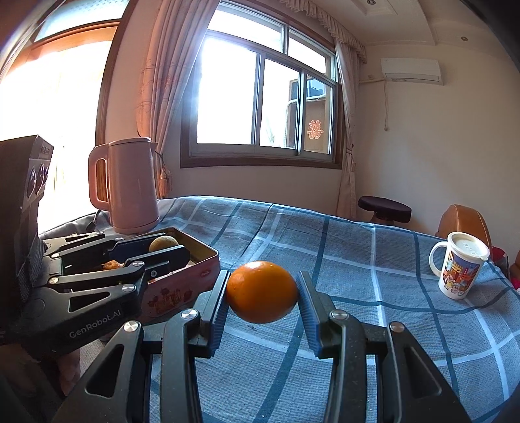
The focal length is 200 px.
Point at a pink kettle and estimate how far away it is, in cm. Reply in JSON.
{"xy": [130, 204], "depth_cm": 40.3}
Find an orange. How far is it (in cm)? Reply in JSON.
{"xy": [260, 290], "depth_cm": 9.2}
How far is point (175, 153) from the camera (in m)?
1.08
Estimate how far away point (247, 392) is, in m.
0.12
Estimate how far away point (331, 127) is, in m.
2.02
